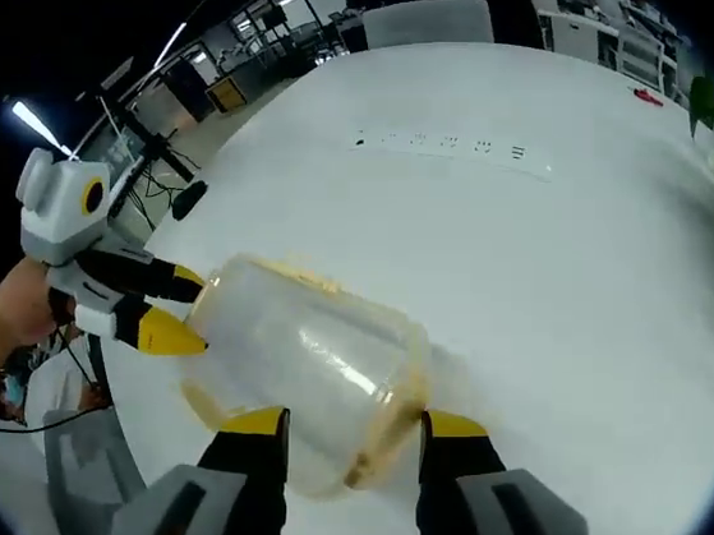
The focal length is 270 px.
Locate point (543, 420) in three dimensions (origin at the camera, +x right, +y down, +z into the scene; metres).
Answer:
(0.127, 0.101, 0.127)

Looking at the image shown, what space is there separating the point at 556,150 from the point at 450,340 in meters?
0.264

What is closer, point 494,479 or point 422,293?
point 494,479

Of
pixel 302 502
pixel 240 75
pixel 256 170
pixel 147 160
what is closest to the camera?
pixel 302 502

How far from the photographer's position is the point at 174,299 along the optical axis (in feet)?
0.655

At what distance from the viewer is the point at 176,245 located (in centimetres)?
43.2

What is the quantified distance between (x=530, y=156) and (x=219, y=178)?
56.6 cm

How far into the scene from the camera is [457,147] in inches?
11.31

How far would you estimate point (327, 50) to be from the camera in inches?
137.08

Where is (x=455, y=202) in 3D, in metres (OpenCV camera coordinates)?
(0.096, -0.064, 0.246)

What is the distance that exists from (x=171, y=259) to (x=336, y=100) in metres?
0.461

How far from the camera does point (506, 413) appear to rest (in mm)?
141

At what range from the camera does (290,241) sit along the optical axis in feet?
0.987

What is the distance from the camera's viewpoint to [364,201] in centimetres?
29.1

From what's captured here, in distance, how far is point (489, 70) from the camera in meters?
0.383

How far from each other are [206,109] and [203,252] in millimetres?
6126

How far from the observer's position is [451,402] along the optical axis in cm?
16.0

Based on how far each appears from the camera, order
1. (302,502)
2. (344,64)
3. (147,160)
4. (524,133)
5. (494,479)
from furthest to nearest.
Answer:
(344,64), (147,160), (524,133), (302,502), (494,479)

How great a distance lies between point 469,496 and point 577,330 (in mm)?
172

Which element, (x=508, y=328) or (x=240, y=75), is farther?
(x=240, y=75)

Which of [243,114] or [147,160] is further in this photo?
[243,114]

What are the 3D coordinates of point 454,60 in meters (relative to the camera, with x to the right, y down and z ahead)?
(0.225, -0.478, 0.453)

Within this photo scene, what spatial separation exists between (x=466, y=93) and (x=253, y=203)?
391 millimetres
